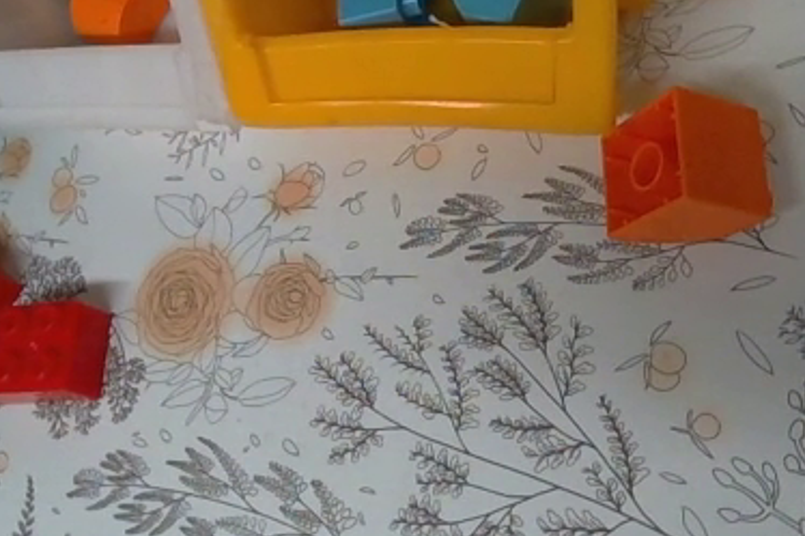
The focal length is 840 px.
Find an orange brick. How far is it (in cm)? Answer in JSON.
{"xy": [685, 162], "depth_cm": 20.7}
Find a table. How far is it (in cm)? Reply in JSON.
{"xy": [556, 414], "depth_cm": 23.2}
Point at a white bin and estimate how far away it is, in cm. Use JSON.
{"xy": [50, 80], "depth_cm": 29.0}
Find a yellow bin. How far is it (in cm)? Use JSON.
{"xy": [405, 80], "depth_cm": 23.8}
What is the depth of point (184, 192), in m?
0.31
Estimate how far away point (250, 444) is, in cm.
26.5
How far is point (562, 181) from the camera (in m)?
0.25
